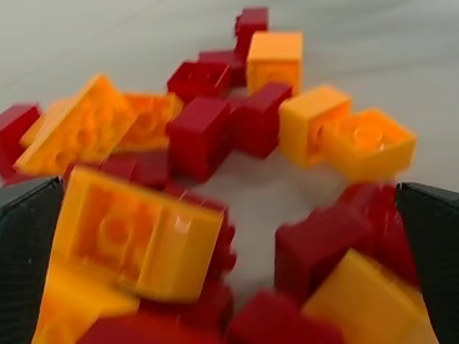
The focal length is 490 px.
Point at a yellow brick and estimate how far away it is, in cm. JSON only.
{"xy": [140, 232], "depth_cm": 15.9}
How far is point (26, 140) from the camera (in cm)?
23.5
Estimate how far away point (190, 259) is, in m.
0.154
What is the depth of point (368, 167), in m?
0.214
